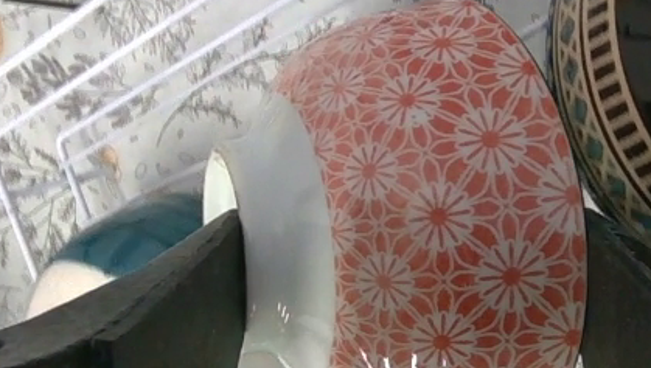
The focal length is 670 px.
Q: What's the straight distance from the point at x=355, y=14 over to the point at x=70, y=362? (in meters) Answer in a sentence.
A: The estimated distance from the point at x=70, y=362 to the point at x=355, y=14 is 0.198 m.
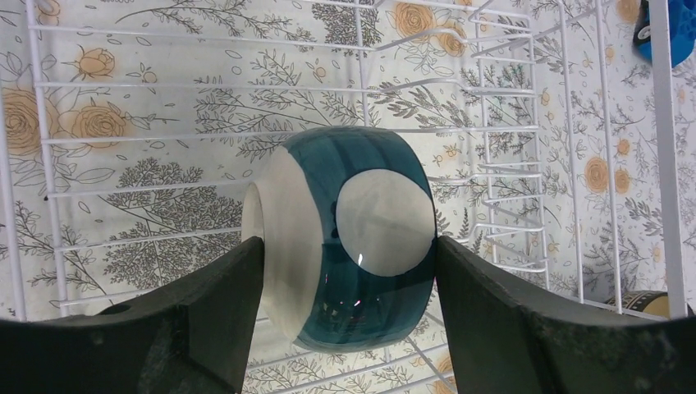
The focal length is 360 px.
Q: What's the straight distance from the point at x=585, y=81 over to the point at x=197, y=139? (in meters) Answer in a sentence.
A: The estimated distance from the point at x=197, y=139 to the point at x=585, y=81 is 0.392 m.
